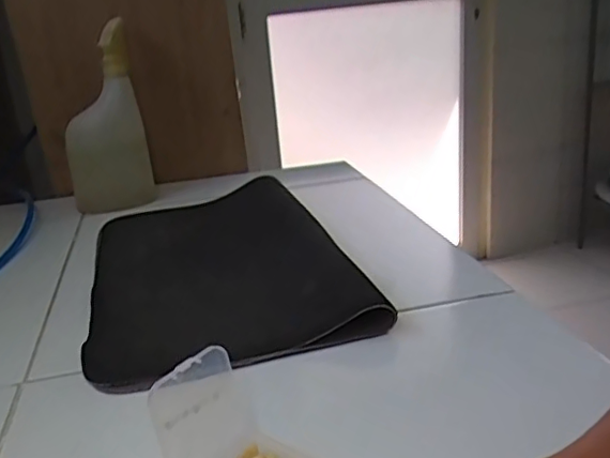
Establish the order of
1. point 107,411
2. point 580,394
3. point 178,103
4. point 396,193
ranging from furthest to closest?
point 396,193, point 178,103, point 580,394, point 107,411

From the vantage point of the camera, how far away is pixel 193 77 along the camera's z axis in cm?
83.7

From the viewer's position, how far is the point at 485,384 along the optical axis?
18.61 inches

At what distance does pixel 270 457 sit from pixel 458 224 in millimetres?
1786

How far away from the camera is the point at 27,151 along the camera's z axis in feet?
2.766

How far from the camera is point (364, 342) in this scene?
1.514 feet

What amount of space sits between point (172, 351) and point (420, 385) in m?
0.191

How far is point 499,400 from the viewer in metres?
0.475

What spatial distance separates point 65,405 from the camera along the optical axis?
42.5cm

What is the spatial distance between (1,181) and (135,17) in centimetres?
30.2

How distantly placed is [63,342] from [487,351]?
13.01 inches

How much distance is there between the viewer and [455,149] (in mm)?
1698

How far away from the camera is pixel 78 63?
0.801 metres

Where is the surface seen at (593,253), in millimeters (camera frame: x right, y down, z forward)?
(1046, 87, 2217)

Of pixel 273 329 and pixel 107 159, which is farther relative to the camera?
pixel 107 159

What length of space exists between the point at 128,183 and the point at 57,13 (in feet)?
0.757

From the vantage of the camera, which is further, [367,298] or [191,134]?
[191,134]

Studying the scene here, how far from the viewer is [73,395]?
43.0cm

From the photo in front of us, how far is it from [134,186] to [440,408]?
19.86 inches

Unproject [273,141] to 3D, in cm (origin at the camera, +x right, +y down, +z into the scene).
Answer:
(-8.3, -22.9, 160.5)

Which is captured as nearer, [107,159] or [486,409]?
[486,409]

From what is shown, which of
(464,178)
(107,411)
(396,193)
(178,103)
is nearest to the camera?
(107,411)

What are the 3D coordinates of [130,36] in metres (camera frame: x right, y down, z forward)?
(-0.234, -0.256, 0.816)
